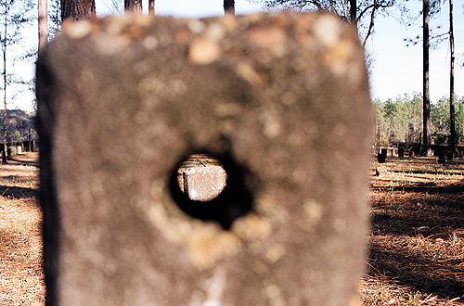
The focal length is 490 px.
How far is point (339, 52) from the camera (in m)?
0.544
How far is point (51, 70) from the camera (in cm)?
56.0
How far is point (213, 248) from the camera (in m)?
0.556
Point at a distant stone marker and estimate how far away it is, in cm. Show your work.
Pixel: (201, 178)
Edges: (177, 170), (225, 185)
Size in pixels = sqrt((225 - 177)**2 + (185 - 170)**2) = 50 px
Actual size ~ 17.0 cm
Distance from the camera = focal length * actual size / size in pixels = 490 * 17.0 / 50 = 166.6 cm
